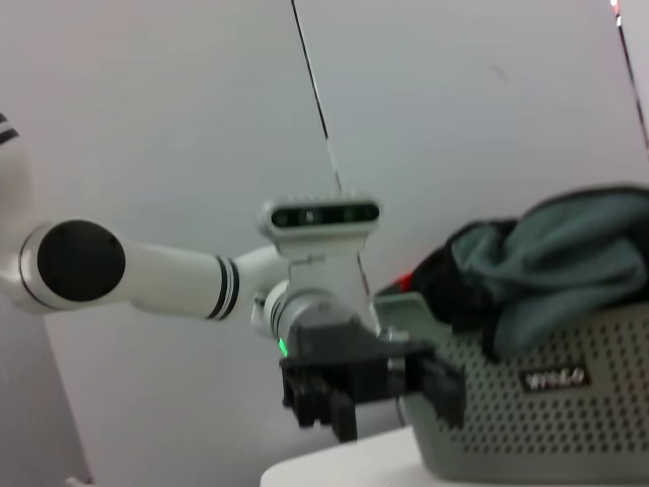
(1) Depth estimate for the grey-green cloth seen at (x=558, y=279), please.
Solution: 48.9 cm or so.
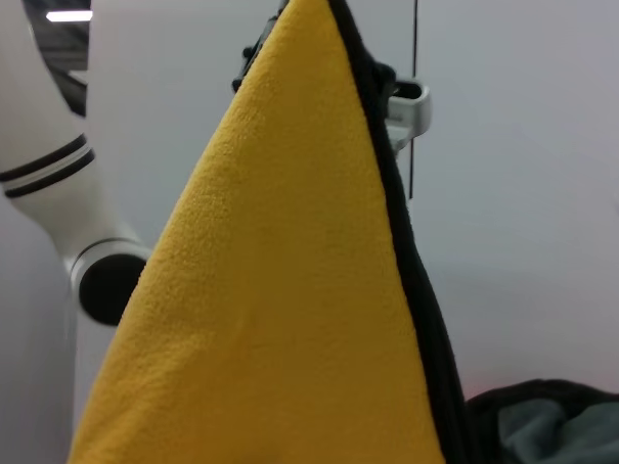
(2) Depth estimate for point (x=437, y=251), please.
Solution: 64.2 cm or so.
